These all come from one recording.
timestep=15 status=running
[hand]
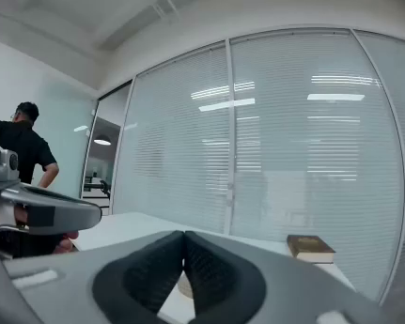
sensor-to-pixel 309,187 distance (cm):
67.1
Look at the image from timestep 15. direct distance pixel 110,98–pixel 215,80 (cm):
180.7
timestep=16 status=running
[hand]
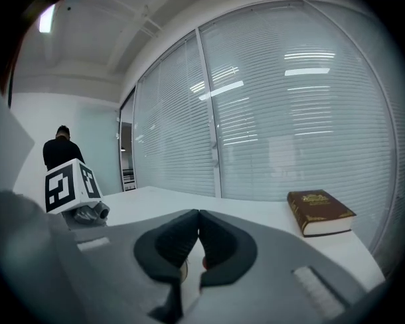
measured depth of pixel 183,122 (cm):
65.6
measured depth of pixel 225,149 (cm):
50.4
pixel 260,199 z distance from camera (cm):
42.6
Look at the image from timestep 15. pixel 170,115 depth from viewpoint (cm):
113.1
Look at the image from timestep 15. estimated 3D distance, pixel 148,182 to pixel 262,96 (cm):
104.3
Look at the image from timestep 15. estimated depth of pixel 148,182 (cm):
108.1
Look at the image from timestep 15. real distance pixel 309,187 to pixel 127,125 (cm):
160.6
